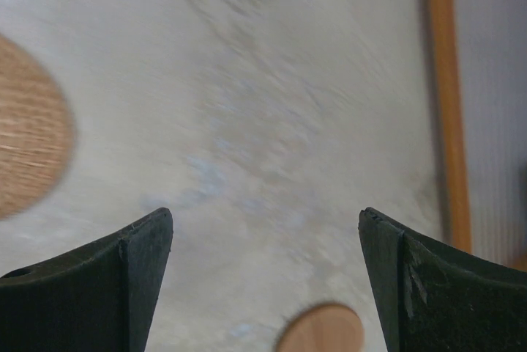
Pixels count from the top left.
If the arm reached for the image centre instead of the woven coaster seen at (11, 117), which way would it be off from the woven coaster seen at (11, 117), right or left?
Right
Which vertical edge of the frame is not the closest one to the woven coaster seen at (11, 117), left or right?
Right
